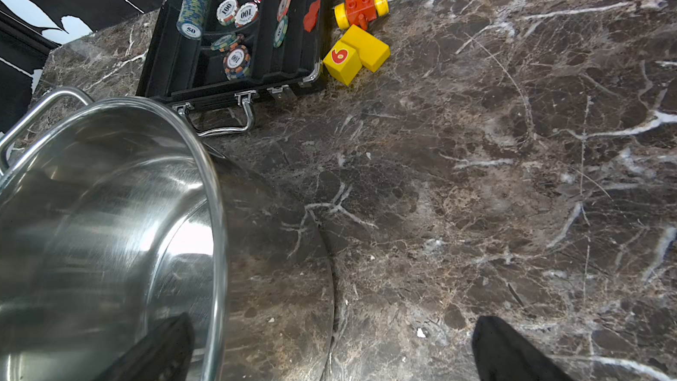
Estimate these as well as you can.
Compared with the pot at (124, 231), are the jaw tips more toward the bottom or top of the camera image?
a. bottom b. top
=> a
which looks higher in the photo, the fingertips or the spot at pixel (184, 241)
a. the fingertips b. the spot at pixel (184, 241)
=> b
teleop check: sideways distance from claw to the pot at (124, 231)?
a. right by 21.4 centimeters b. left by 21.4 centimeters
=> b
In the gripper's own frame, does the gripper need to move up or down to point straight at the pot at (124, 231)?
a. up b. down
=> b
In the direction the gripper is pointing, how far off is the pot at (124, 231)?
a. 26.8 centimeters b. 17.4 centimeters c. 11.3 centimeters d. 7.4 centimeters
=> b
